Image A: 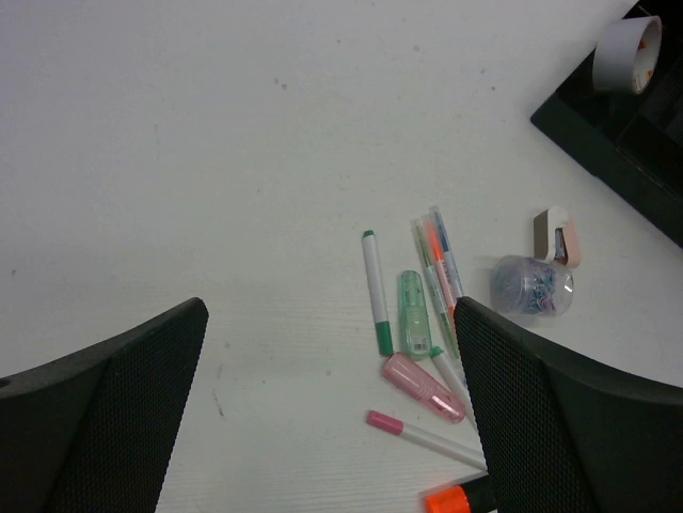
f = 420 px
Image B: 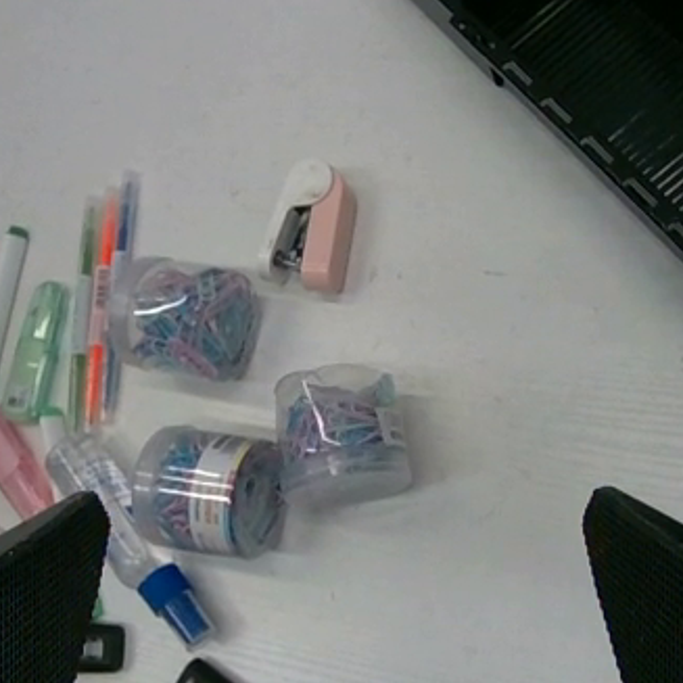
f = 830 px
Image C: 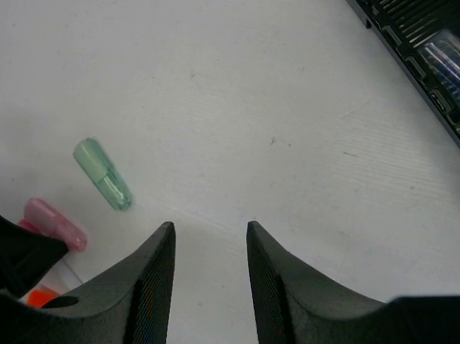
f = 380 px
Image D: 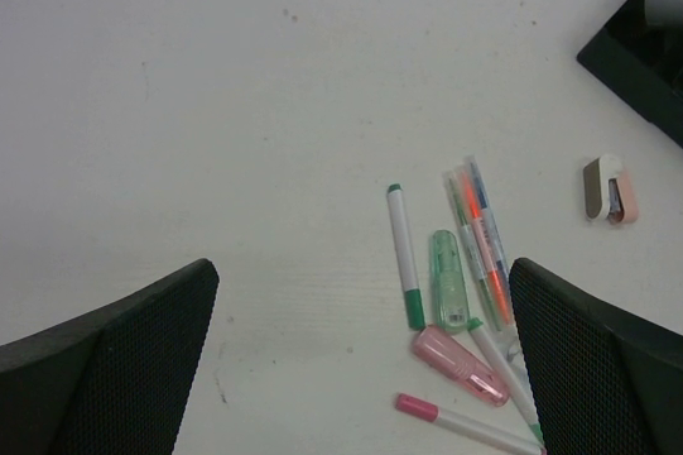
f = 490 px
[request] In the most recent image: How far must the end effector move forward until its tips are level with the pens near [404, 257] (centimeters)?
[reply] approx. 16.3 centimetres
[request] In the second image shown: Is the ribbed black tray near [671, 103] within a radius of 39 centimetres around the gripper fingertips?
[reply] yes
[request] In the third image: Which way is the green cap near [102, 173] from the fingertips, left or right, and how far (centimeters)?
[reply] left by 11.0 centimetres
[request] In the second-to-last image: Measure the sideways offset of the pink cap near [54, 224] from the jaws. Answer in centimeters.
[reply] left by 16.4 centimetres
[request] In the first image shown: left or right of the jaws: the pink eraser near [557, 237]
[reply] right
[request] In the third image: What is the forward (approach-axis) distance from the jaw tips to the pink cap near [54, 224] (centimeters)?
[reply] approx. 12.6 centimetres
